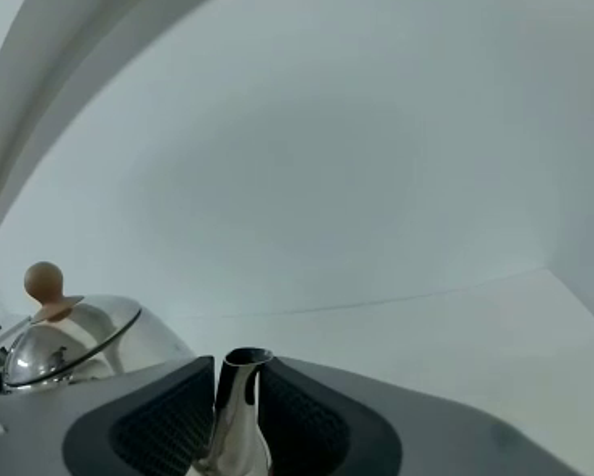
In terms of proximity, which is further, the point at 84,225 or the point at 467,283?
the point at 84,225

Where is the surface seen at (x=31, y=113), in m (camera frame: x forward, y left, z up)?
(0.384, 0.715, 0.363)

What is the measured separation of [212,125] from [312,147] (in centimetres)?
16.1

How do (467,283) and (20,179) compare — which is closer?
(467,283)

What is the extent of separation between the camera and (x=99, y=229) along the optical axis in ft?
1.594

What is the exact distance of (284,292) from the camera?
44.7 centimetres

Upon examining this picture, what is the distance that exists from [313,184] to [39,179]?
80.1cm

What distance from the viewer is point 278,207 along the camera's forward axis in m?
0.382

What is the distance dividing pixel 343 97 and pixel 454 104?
0.483 feet

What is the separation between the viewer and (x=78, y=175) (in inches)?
17.11

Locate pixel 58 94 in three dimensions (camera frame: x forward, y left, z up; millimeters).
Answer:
(356, 544, 356)

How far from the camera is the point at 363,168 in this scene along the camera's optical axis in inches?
13.27

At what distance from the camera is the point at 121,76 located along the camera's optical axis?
0.330 meters

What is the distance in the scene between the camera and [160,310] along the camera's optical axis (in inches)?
21.63

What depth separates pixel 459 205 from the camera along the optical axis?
0.331 m

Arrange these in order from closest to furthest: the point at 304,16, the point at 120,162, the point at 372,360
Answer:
the point at 304,16, the point at 372,360, the point at 120,162

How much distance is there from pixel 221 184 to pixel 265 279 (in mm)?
189
